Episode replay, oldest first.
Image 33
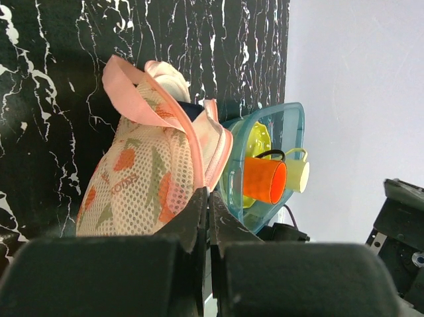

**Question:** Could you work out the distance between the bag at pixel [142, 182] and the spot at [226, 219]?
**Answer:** roughly 91 millimetres

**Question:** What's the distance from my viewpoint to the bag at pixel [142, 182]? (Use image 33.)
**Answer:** roughly 171 millimetres

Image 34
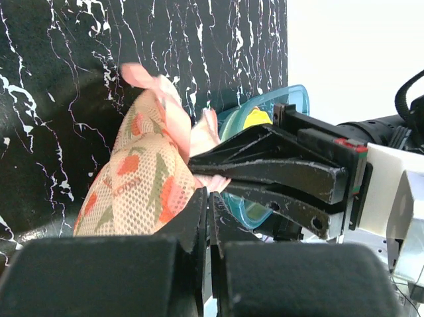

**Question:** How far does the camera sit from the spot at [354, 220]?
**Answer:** roughly 170 millimetres

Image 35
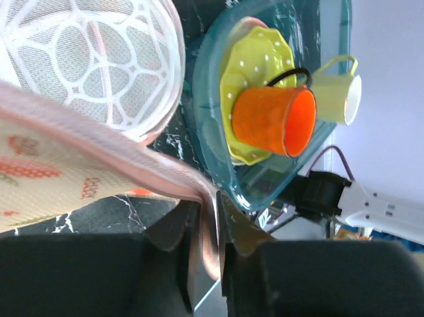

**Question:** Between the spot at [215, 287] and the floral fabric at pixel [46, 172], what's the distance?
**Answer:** roughly 405 millimetres

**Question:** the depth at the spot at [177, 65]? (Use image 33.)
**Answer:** roughly 383 millimetres

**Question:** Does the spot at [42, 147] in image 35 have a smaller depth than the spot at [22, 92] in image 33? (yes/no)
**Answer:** yes

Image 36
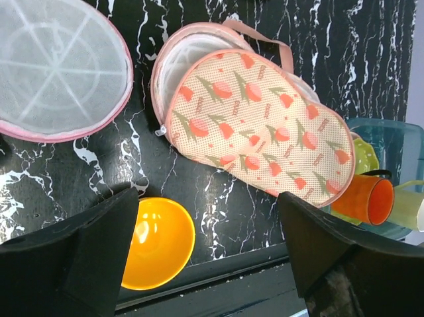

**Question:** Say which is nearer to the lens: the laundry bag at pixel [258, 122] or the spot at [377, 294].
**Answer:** the spot at [377, 294]

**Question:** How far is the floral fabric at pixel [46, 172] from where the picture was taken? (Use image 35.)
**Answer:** roughly 126 millimetres

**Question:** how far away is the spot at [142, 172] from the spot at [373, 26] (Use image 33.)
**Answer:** roughly 753 millimetres

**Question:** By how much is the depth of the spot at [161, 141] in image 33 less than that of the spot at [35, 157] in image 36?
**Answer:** 99 millimetres

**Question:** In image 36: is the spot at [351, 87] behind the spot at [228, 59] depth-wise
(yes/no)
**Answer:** yes

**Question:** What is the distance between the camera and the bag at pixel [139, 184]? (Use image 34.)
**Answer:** roughly 162 millimetres

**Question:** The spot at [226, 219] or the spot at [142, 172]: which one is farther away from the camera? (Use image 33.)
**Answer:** the spot at [142, 172]

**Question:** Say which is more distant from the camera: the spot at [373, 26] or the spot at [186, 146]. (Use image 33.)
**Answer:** the spot at [373, 26]

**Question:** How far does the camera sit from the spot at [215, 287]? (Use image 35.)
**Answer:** roughly 455 millimetres

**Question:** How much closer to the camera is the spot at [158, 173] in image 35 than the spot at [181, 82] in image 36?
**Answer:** 201 millimetres

